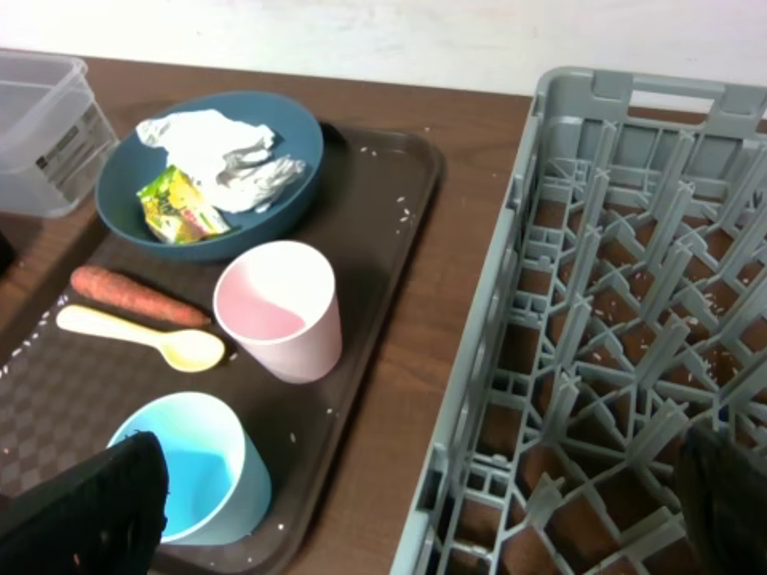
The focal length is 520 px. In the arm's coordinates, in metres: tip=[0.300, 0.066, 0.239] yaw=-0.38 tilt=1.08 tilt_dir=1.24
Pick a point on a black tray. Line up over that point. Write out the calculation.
Black tray: at (34, 412)
Where the gripper would land: below the image
Error right in the image ≈ -0.304 m
Error up in the image ≈ 0.123 m
Image right, in the arm's axes = (cos(yaw), sin(yaw)) = (cos(-0.38), sin(-0.38)) = (0.929, -0.371)
Image up, in the arm's axes = (-sin(yaw), cos(yaw)) = (0.371, 0.929)
Move = error right · image right + error up · image up = -0.304 · (0.929, -0.371) + 0.123 · (0.371, 0.929) = (-0.237, 0.227) m
Goal = tip + move = (0.300, 0.066) + (-0.237, 0.227) = (0.063, 0.293) m
Distance to move = √((-0.237)² + 0.227²) = 0.328 m
Already lined up (within 0.02 m)? 0.328 ≥ 0.02, so no
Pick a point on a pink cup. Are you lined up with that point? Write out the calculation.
Pink cup: at (275, 296)
Where the gripper would land: below the image
Error right in the image ≈ -0.114 m
Error up in the image ≈ 0.183 m
Image right, in the arm's axes = (cos(yaw), sin(yaw)) = (cos(-0.38), sin(-0.38)) = (0.929, -0.371)
Image up, in the arm's axes = (-sin(yaw), cos(yaw)) = (0.371, 0.929)
Move = error right · image right + error up · image up = -0.114 · (0.929, -0.371) + 0.183 · (0.371, 0.929) = (-0.038, 0.212) m
Goal = tip + move = (0.300, 0.066) + (-0.038, 0.212) = (0.262, 0.278) m
Distance to move = √((-0.038)² + 0.212²) = 0.215 m
Lined up (within 0.02 m)? 0.215 ≥ 0.02, so no
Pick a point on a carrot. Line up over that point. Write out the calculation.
Carrot: at (101, 285)
Where the gripper would land: below the image
Error right in the image ≈ -0.271 m
Error up in the image ≈ 0.218 m
Image right, in the arm's axes = (cos(yaw), sin(yaw)) = (cos(-0.38), sin(-0.38)) = (0.929, -0.371)
Image up, in the arm's axes = (-sin(yaw), cos(yaw)) = (0.371, 0.929)
Move = error right · image right + error up · image up = -0.271 · (0.929, -0.371) + 0.218 · (0.371, 0.929) = (-0.171, 0.303) m
Goal = tip + move = (0.300, 0.066) + (-0.171, 0.303) = (0.129, 0.369) m
Distance to move = √((-0.171)² + 0.303²) = 0.348 m
Already lined up (within 0.02 m)? 0.348 ≥ 0.02, so no
